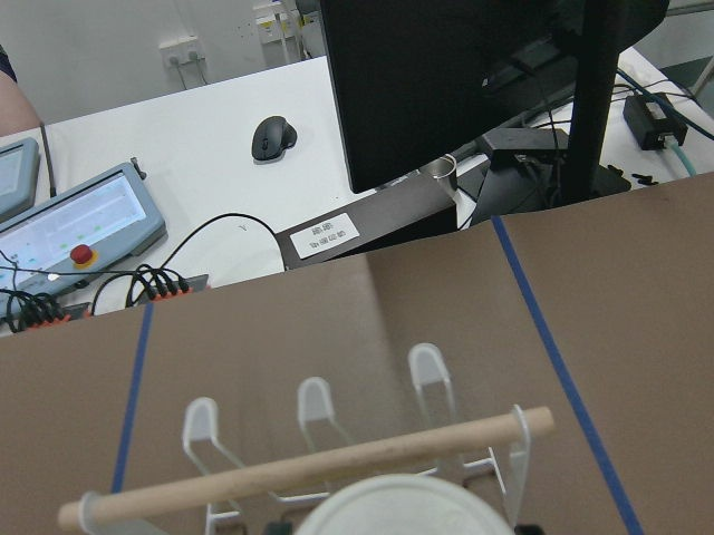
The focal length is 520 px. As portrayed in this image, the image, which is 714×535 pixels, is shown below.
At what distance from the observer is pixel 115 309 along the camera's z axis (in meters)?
0.73

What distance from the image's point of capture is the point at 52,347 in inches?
22.28

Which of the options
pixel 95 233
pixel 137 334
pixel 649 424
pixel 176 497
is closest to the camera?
pixel 176 497

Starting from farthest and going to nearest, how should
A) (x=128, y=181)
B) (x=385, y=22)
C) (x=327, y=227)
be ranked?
(x=128, y=181)
(x=327, y=227)
(x=385, y=22)

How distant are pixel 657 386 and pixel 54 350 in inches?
23.39

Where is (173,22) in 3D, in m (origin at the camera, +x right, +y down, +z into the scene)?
(-0.774, -1.019, 2.157)

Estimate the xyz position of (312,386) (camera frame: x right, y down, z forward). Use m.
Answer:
(-0.026, 0.070, 0.298)

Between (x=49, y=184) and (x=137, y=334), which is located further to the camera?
(x=49, y=184)

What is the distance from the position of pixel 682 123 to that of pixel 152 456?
0.78 metres

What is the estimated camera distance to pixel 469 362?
0.47m

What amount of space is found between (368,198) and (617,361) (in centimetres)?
36.6

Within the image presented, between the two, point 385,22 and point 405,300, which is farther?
point 405,300

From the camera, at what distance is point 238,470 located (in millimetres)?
257

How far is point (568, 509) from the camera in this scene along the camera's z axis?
1.230ft

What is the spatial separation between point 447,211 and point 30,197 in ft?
2.47

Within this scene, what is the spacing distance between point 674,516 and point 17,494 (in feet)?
1.76

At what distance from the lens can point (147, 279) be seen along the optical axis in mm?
721

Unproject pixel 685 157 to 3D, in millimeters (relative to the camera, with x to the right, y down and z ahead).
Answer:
(426, -141, 670)

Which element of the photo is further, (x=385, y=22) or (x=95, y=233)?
(x=95, y=233)

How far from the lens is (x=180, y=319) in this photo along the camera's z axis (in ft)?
1.84

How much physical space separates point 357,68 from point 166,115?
0.71 m

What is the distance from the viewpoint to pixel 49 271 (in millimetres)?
757

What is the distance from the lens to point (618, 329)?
0.46 meters
